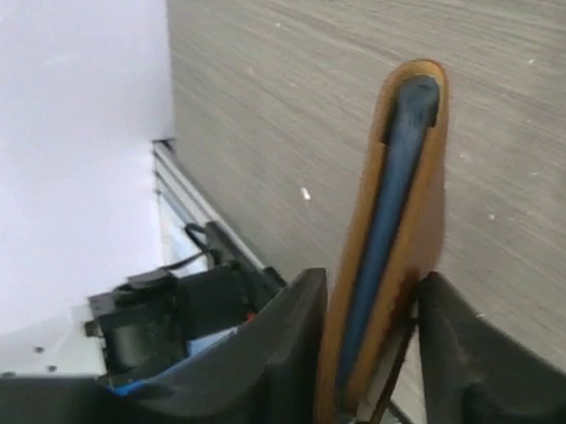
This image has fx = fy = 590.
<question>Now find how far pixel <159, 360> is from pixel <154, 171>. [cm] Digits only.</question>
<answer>37.6</answer>
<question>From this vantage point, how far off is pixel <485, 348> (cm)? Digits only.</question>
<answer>8.8</answer>
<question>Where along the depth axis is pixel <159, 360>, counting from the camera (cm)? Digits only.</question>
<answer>52.9</answer>
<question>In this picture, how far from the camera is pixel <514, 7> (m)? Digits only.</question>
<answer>0.238</answer>
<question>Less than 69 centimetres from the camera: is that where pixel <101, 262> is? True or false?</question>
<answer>False.</answer>
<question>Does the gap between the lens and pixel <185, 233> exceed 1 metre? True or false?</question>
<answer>False.</answer>
